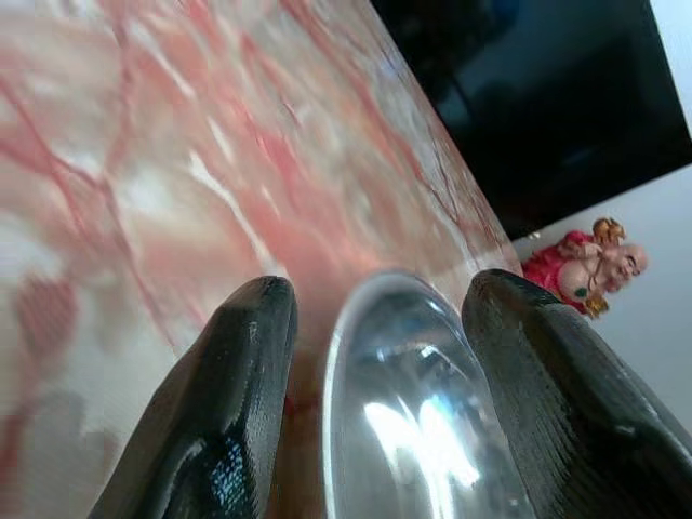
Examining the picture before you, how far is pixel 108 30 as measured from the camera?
179 mm

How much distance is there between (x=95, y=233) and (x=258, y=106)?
14.8 cm

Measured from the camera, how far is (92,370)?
0.12 metres

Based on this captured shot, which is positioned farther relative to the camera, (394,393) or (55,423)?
(394,393)

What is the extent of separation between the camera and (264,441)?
70mm

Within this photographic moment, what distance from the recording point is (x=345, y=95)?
15.54 inches

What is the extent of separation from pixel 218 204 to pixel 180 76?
0.07 m

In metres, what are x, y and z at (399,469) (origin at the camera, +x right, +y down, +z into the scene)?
(0.021, 0.092, 0.196)

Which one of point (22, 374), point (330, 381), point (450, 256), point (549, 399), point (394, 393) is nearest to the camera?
point (549, 399)

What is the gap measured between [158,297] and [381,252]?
190 mm

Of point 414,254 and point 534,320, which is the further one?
point 414,254

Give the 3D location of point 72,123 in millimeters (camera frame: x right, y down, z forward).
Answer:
(-96, -49, 147)

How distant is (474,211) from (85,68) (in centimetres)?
59.7

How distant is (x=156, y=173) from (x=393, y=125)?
0.36 m

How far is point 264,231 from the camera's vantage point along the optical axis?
0.21m

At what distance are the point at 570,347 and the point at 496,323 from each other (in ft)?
0.07

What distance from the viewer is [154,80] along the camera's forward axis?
0.19 meters

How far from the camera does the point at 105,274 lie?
134 millimetres

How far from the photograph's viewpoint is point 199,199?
0.18 meters

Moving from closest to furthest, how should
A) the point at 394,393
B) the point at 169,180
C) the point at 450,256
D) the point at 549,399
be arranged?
the point at 549,399 → the point at 169,180 → the point at 394,393 → the point at 450,256

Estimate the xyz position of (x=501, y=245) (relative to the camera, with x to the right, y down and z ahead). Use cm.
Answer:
(25.3, -3.2, 73.5)

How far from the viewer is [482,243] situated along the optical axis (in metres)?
0.63

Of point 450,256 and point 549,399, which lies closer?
point 549,399
